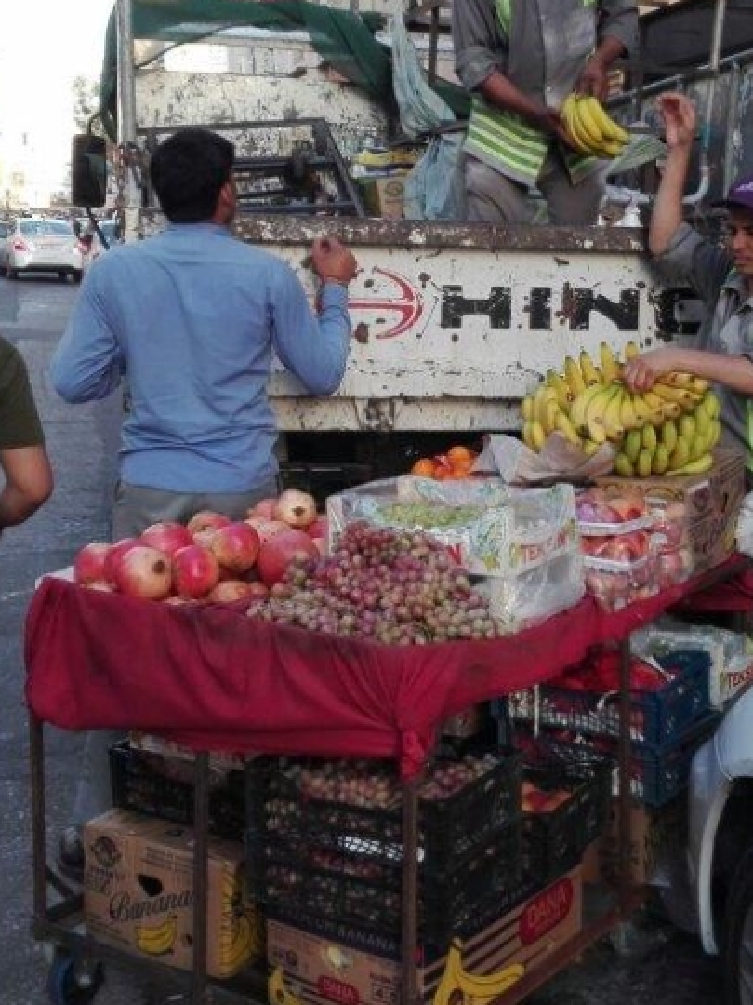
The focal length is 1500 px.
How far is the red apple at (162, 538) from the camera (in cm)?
342.8
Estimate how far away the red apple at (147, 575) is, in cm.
326.6
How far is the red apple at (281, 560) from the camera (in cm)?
342.8
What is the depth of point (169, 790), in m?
3.441
